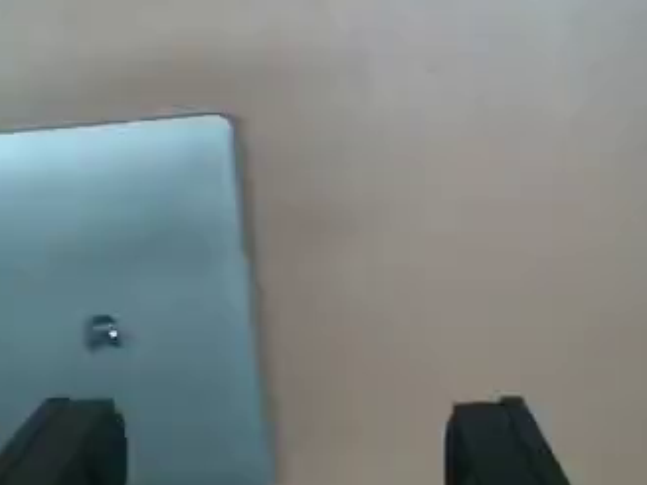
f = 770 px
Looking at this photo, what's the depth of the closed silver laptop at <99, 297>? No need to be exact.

56 cm

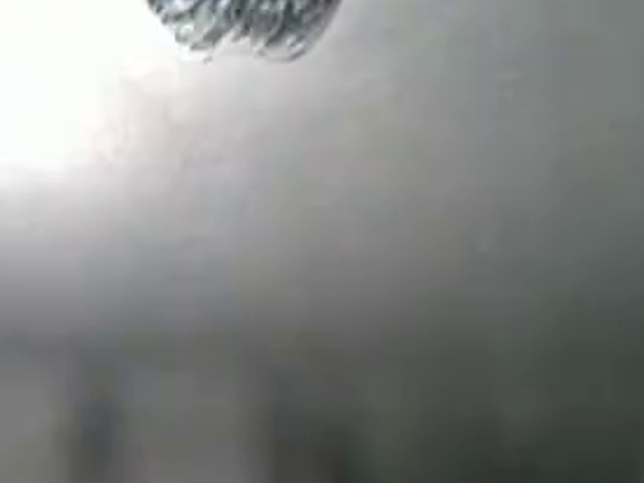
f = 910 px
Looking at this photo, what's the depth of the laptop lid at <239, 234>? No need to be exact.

11 cm

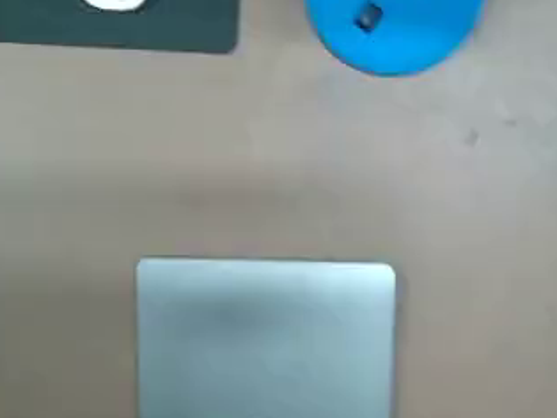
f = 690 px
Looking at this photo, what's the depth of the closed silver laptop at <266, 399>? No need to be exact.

57 cm

